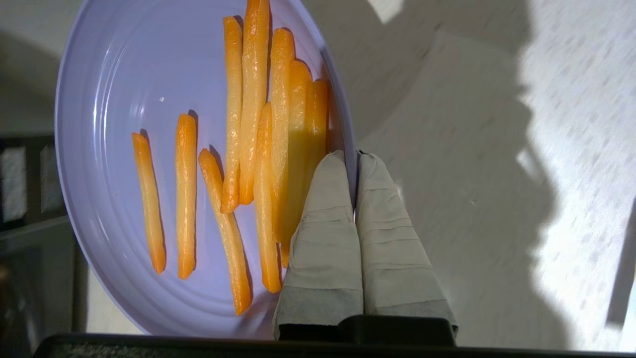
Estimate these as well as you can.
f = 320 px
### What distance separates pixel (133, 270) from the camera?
Roughly 19.9 cm.

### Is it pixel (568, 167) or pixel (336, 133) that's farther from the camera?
Pixel (568, 167).

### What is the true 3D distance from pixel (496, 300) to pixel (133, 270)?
Roughly 24.8 cm.

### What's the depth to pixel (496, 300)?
Roughly 22.8 cm.

